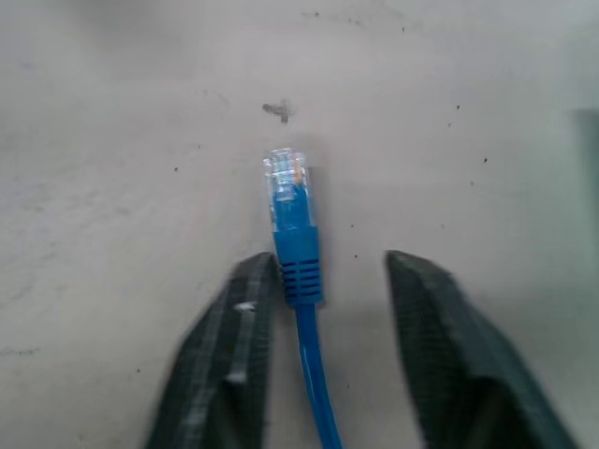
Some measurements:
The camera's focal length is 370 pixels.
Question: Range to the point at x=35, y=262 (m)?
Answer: approximately 0.096 m

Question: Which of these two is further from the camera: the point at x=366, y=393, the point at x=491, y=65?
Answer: the point at x=491, y=65

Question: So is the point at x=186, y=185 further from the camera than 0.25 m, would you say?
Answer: no

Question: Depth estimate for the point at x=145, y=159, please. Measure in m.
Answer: approximately 0.105 m

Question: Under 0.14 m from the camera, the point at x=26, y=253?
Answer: yes

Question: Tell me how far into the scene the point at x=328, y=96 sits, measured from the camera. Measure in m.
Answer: approximately 0.115 m

